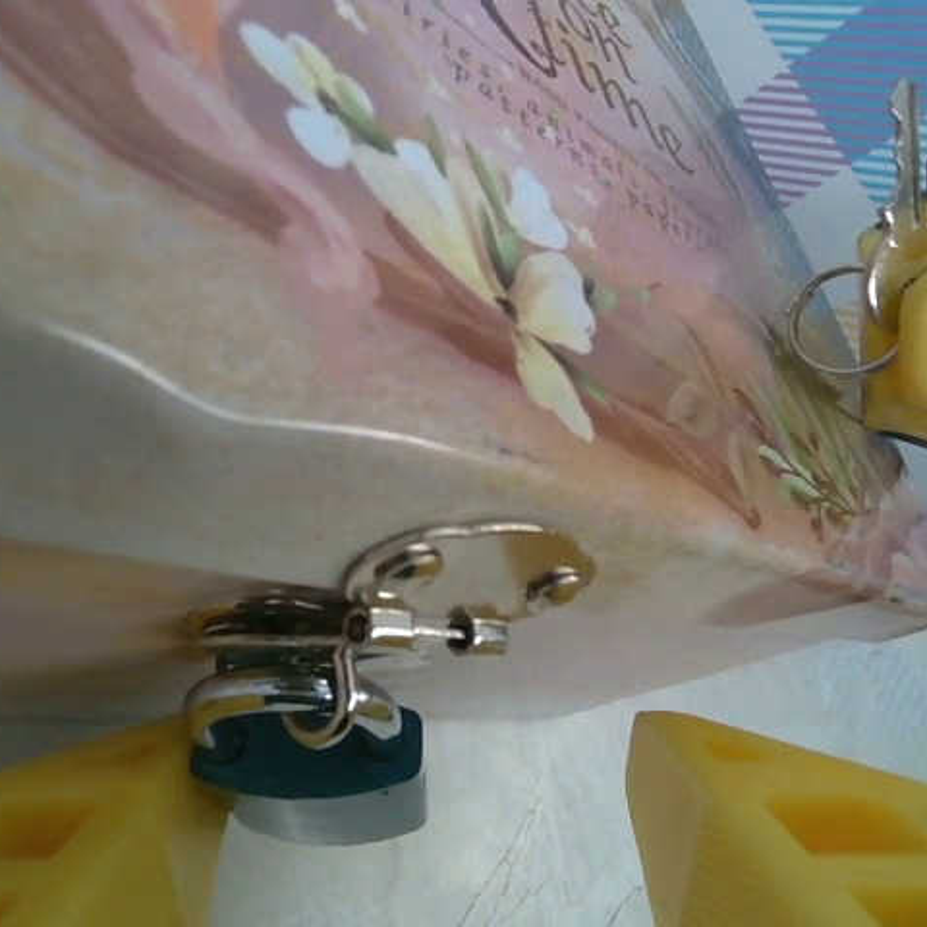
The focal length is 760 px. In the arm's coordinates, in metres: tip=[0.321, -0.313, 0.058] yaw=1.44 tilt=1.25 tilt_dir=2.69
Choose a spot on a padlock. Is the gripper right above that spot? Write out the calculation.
Padlock: pixel (308, 775)
Going straight down, the gripper lands at: (256, 814)
Gap right in the picture ≈ -0.021 m (as if seen from straight overhead; perspective puts the point's pixel right of the landing spot)
Gap up in the picture ≈ -0.008 m (as if seen from straight overhead; perspective puts the point's pixel above the landing spot)
Picture right, in the arm's axes = (cos(yaw), sin(yaw)) = (cos(1.44), sin(1.44)) = (0.130, 0.991)
Picture up, in the arm's axes = (-sin(yaw), cos(yaw)) = (-0.991, 0.130)
Move = gap right × picture right + gap up × picture up = -0.021 × (0.130, 0.991) + (-0.008) × (-0.991, 0.130) = (0.005, -0.022) m
New position = tip + move = (0.321, -0.313) + (0.005, -0.022) = (0.326, -0.335) m
Length of the move = √(0.005² + (-0.022)²) = 0.023 m
Lined up (within 0.02 m)? 0.023 ≥ 0.02, so no
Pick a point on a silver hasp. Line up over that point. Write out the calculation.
Silver hasp: pixel (396, 617)
Going straight down, the gripper lands at: (256, 814)
Gap right in the picture ≈ -0.026 m (as if seen from straight overhead; perspective puts the point's pixel right of the landing spot)
Gap up in the picture ≈ 0.001 m
Picture right, in the arm's axes = (cos(yaw), sin(yaw)) = (cos(1.44), sin(1.44)) = (0.130, 0.991)
Picture up, in the arm's axes = (-sin(yaw), cos(yaw)) = (-0.991, 0.130)
Move = gap right × picture right + gap up × picture up = -0.026 × (0.130, 0.991) + 0.001 × (-0.991, 0.130) = (-0.004, -0.026) m
New position = tip + move = (0.321, -0.313) + (-0.004, -0.026) = (0.317, -0.339) m
Length of the move = √((-0.004)² + (-0.026)²) = 0.026 m
Lined up before moving (within 0.02 m)? 0.026 ≥ 0.02, so no
